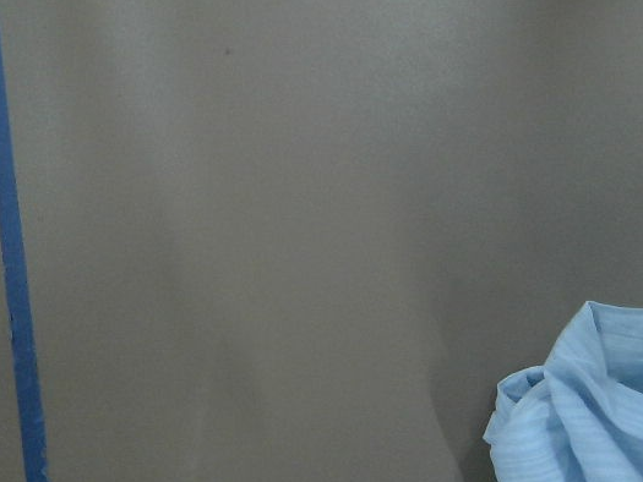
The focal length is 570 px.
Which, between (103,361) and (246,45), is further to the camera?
(246,45)

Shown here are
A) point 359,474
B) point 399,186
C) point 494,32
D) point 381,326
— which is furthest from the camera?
point 494,32

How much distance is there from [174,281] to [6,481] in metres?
0.113

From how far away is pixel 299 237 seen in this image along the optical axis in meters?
0.287

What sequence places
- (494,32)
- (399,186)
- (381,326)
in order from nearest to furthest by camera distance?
(381,326) → (399,186) → (494,32)

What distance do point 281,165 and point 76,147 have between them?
0.104 meters

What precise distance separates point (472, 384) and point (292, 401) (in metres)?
0.087

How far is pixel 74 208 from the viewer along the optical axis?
0.284m

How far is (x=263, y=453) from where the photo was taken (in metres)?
0.257

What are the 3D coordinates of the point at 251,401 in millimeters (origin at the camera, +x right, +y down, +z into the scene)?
(-32, 75, 263)

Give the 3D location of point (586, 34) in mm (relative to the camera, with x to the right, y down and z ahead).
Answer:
(154, -120, 333)

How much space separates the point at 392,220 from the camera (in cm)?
29.3

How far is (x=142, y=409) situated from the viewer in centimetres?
25.9

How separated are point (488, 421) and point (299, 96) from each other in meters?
0.192

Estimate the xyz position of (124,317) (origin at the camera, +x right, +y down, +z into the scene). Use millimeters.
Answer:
(-93, 36, 270)

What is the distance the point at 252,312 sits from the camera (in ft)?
0.902

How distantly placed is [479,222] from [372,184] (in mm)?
59

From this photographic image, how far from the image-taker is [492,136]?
310mm

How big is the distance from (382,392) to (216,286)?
95 mm

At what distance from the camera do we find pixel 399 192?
0.975ft

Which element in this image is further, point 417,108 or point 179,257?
point 417,108

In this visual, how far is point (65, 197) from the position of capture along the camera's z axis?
285 millimetres

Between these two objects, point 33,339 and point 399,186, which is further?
point 399,186
